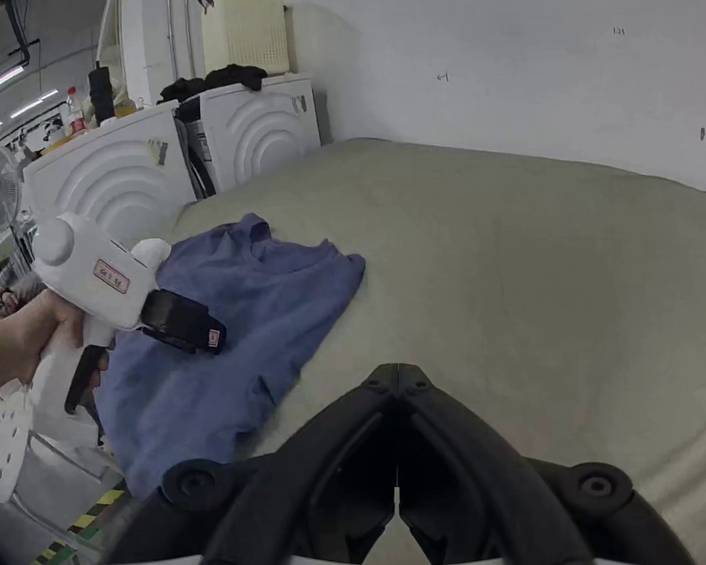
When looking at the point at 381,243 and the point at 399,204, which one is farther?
the point at 399,204

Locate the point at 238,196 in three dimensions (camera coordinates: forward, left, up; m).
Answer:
(0.756, 0.328, 0.228)

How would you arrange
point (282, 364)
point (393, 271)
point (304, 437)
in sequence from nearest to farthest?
point (304, 437)
point (282, 364)
point (393, 271)

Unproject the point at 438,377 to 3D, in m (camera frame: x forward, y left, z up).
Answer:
(0.244, -0.074, -0.087)

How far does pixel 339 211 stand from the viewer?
1.823ft

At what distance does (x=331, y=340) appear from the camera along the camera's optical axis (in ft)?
1.01

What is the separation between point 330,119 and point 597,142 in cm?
120.7

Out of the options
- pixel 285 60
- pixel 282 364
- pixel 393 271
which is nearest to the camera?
pixel 282 364

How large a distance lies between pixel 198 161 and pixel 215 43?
0.62 meters

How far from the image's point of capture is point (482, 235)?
16.04 inches

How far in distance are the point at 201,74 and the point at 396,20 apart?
1297 mm

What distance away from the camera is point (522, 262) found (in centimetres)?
33.7

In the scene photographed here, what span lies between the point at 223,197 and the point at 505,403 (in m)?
0.83

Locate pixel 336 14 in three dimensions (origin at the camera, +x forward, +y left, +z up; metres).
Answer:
(0.924, 0.133, 1.185)

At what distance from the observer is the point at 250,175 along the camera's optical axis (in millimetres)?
1039

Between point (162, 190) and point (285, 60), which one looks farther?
point (285, 60)

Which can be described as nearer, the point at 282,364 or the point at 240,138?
the point at 282,364

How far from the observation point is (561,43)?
51.3 centimetres

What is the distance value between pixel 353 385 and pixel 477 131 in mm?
1013

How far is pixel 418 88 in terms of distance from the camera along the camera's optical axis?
3.073ft

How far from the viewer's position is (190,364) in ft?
0.99

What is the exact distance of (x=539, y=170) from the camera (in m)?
0.62
